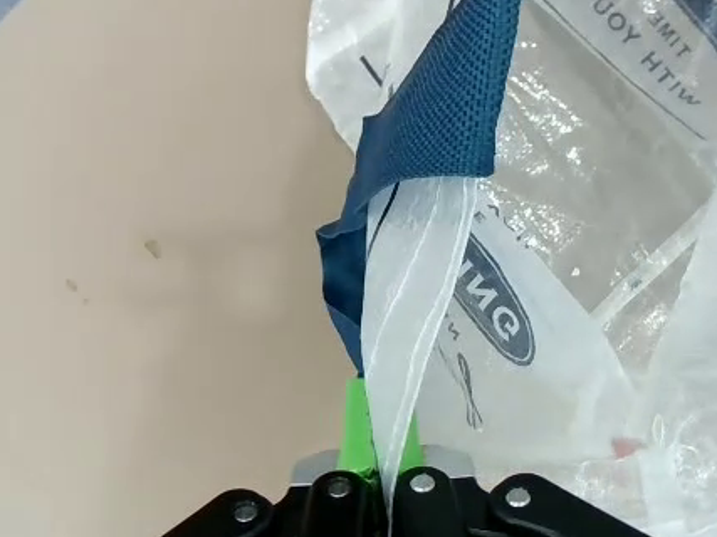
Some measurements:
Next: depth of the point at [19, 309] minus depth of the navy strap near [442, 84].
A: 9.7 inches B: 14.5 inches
A: 9.7 inches
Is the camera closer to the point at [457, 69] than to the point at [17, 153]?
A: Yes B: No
A: Yes
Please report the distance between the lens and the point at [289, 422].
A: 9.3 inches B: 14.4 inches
B: 14.4 inches
